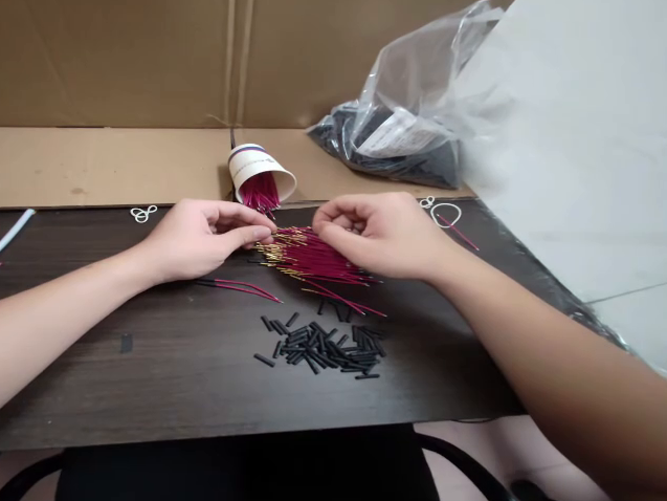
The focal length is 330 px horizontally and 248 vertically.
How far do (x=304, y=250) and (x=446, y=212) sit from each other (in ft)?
0.738

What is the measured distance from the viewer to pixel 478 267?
0.299m

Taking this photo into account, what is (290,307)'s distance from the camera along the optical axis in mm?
329

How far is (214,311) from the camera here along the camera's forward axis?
302 mm

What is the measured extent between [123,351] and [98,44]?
1.434 ft

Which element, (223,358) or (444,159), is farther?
(444,159)

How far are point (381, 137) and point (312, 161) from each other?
11.1cm

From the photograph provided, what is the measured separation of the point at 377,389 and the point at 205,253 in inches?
8.34

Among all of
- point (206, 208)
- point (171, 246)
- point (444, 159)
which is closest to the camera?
point (171, 246)

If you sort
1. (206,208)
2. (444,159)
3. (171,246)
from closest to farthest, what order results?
(171,246) < (206,208) < (444,159)

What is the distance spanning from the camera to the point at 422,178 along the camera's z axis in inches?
19.61

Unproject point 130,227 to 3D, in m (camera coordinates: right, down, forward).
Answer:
(-0.232, -0.036, 0.341)

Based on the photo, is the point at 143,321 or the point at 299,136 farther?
the point at 299,136

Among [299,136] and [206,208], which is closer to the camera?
[206,208]

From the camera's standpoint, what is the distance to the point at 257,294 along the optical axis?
32.9cm

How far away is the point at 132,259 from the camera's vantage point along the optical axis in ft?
0.803

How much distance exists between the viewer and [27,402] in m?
0.208

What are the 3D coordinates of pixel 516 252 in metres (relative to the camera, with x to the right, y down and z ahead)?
(0.221, 0.003, 0.491)

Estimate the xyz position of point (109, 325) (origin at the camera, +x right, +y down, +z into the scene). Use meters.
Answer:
(-0.201, 0.091, 0.262)

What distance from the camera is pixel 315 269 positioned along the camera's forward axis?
36.7cm

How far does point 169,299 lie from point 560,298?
433 millimetres

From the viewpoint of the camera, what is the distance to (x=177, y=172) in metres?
0.396

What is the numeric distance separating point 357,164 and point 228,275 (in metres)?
0.262
